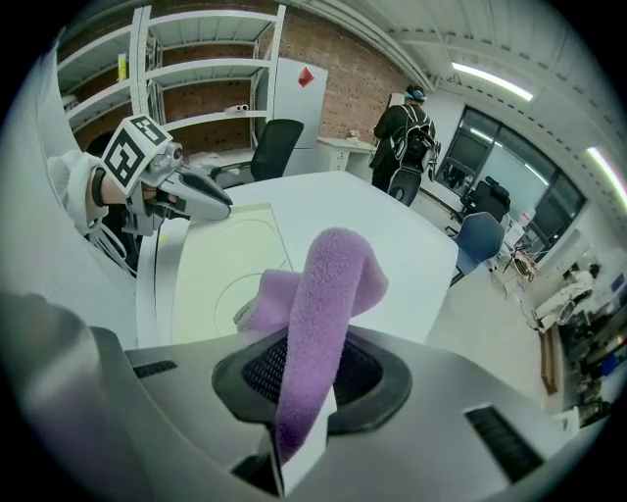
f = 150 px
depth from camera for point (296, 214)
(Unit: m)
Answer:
0.39 m.
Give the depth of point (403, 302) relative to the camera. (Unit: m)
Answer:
0.25 m.
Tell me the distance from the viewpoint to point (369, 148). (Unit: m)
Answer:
1.99 m.
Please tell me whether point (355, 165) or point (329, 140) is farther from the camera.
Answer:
Point (355, 165).
